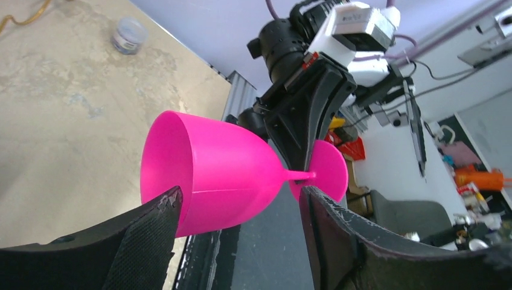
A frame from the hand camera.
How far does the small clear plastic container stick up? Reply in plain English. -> It's 0.054 m tall.
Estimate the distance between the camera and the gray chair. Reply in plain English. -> Roughly 2.081 m.
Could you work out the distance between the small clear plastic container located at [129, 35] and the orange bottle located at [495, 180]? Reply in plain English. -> 2.789 m
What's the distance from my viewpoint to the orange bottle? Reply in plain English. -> The depth is 2.135 m.
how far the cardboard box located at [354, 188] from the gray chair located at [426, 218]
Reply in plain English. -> I'd say 0.684 m.
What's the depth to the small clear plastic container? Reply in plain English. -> Depth: 0.547 m.
